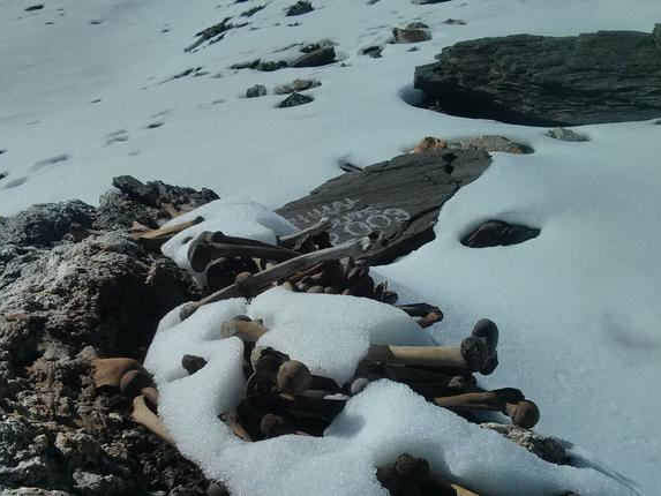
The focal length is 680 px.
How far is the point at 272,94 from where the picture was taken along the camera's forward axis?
23.3ft

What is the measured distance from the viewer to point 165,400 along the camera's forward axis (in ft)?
5.50

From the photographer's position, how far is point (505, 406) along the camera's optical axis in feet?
5.97

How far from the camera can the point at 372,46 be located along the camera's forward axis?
328 inches

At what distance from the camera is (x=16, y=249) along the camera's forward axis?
2658mm

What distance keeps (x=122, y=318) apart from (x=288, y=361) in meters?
0.77

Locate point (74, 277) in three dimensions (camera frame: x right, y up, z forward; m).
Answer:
(-0.81, -0.09, 2.15)

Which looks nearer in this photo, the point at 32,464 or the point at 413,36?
the point at 32,464

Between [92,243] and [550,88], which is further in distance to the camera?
[550,88]

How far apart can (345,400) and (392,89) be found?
497 cm

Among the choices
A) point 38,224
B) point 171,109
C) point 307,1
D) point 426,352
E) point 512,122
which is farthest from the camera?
point 307,1

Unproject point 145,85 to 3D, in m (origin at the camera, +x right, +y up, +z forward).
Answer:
(-2.68, 2.35, 9.85)

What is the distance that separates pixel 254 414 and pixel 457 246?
200 centimetres

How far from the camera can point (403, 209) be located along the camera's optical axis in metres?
3.79

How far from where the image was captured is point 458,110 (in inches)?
230

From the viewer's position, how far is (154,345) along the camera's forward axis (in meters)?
1.96

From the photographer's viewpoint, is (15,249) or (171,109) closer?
(15,249)

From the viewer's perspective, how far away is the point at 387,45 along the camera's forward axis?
8.25m

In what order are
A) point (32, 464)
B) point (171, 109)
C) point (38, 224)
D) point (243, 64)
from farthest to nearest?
point (243, 64) → point (171, 109) → point (38, 224) → point (32, 464)

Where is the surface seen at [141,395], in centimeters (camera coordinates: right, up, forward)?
(-48, -37, 171)

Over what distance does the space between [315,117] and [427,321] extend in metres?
3.83

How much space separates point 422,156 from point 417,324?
8.52 ft

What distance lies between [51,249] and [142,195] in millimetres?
810
